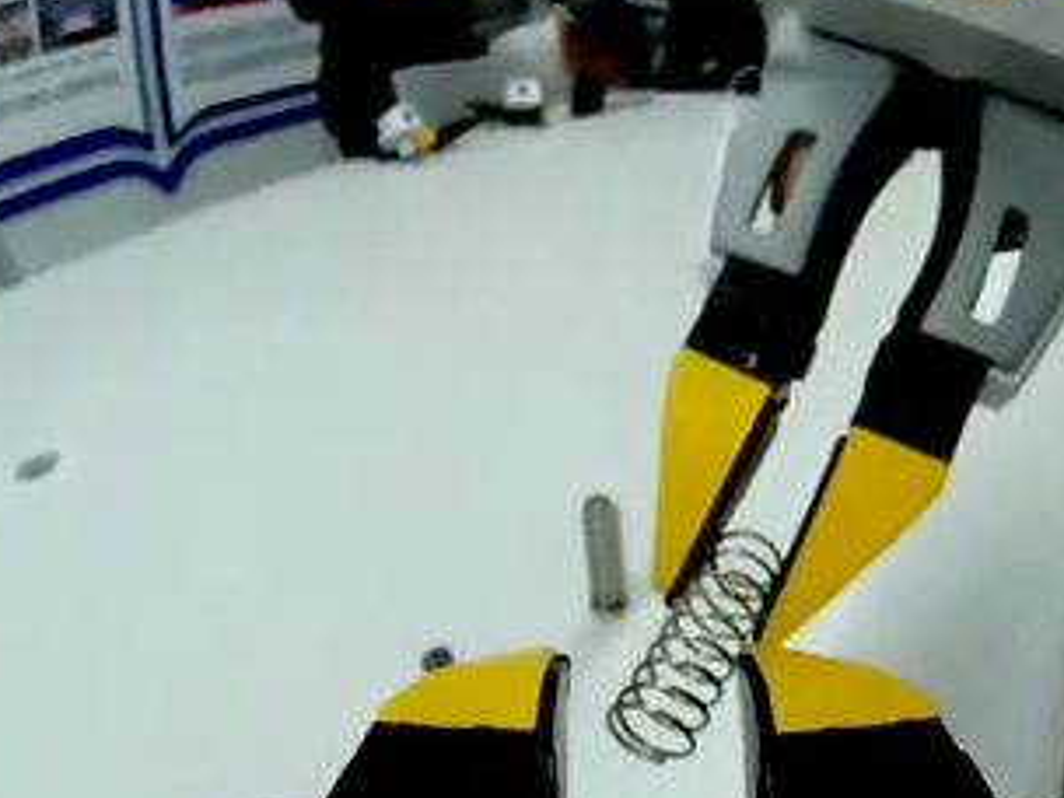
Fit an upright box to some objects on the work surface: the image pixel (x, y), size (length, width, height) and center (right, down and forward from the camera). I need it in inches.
- grey metal cylinder: [600, 516]; [0.6, 0.2, 2.2]; [1.1, 2.7, 11.8] in

